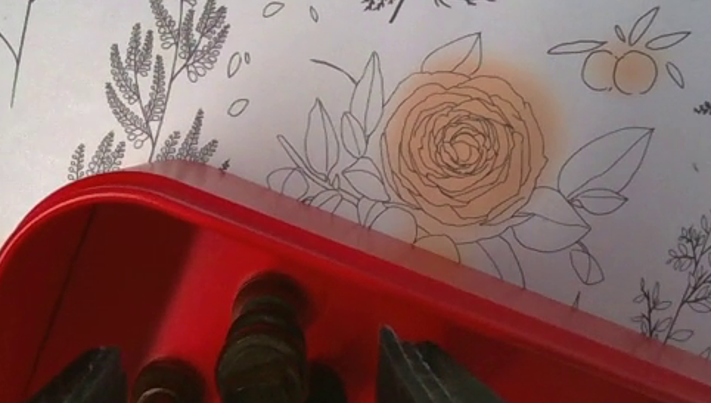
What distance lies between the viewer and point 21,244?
0.09 metres

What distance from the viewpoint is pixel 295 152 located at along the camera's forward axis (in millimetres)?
151

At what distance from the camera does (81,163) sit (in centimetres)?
14.5

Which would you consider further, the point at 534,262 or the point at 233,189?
the point at 534,262

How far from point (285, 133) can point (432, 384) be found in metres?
0.08

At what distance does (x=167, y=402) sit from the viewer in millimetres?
134

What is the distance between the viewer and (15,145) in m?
0.14

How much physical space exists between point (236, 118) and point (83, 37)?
0.04 metres

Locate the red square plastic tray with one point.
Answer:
[509,298]

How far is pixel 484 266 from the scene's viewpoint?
15.9 centimetres

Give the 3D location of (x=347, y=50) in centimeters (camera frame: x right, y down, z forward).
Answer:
(-0.2, -3.6, 15.0)

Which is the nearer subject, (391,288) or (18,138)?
(391,288)

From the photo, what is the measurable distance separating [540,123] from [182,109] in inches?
3.35

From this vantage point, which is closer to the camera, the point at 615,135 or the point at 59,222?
the point at 59,222

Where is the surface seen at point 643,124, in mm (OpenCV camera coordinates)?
(67, -18, 160)

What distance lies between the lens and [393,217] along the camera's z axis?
15.5cm

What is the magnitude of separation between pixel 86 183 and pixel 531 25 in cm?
11.0

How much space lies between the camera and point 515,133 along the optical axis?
0.514ft
